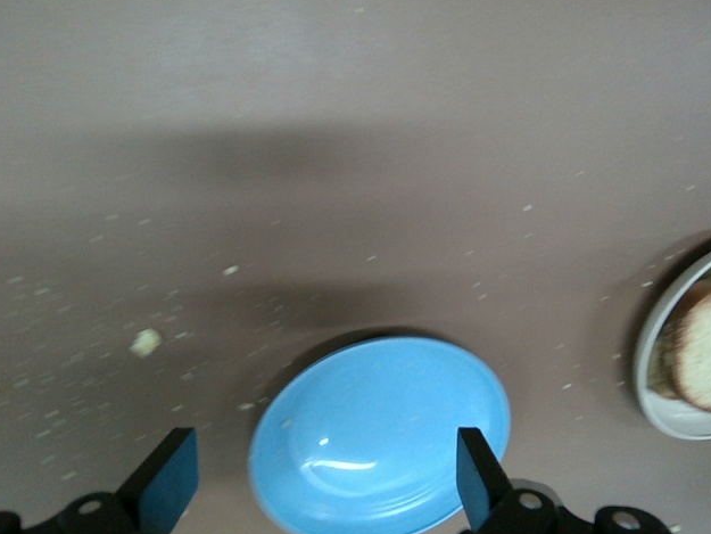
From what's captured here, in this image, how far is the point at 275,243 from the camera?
11.28 inches

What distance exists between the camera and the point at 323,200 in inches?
11.13

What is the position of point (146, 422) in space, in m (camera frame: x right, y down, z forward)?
(-0.151, 0.112, 0.314)

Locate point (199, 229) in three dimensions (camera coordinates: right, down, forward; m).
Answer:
(-0.097, -0.023, 0.274)

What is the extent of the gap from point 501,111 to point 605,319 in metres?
0.198

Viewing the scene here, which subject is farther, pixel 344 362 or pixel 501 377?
pixel 501 377

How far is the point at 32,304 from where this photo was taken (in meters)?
0.271

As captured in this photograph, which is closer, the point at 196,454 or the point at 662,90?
the point at 196,454

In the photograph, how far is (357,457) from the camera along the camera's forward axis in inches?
14.03

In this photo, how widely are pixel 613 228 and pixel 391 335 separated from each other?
18.6 cm

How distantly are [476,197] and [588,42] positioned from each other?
11.8cm

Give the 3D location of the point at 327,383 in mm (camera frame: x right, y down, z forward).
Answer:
(-21, 86, 325)

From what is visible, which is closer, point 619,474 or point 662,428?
point 662,428

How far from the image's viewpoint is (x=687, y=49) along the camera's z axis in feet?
0.960

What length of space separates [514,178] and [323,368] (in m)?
0.189

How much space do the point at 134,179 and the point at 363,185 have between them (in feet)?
0.450

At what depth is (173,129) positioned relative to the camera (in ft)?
0.826

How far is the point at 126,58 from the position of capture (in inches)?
9.27

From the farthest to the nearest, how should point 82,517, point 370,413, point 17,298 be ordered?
point 370,413
point 17,298
point 82,517

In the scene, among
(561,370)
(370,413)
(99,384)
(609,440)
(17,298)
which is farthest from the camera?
(609,440)

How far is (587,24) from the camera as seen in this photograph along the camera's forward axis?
10.81 inches

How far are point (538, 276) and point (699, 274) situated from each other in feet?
0.407

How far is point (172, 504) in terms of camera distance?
0.425 feet
